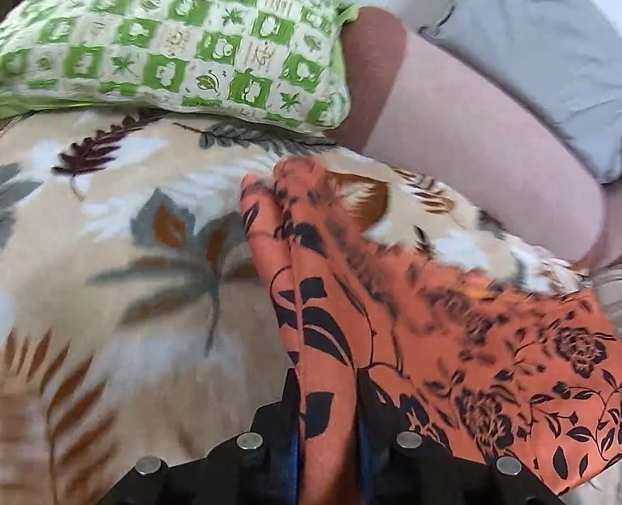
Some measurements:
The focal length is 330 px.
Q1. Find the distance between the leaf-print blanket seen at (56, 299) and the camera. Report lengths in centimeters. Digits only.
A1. 18.7

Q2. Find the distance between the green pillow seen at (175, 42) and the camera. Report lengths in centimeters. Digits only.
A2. 27.0

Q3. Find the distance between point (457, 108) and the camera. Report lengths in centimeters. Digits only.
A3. 47.1

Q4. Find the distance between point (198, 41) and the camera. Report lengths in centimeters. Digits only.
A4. 27.8

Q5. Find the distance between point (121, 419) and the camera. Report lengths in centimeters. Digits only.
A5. 16.1

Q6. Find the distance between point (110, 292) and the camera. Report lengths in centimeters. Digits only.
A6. 20.9

